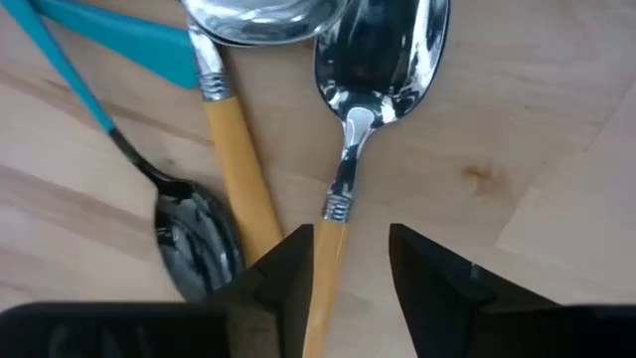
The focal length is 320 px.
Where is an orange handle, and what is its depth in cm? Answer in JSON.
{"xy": [243, 180], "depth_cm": 13.2}
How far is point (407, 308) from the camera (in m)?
0.090
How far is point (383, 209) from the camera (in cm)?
13.8
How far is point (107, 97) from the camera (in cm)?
13.5
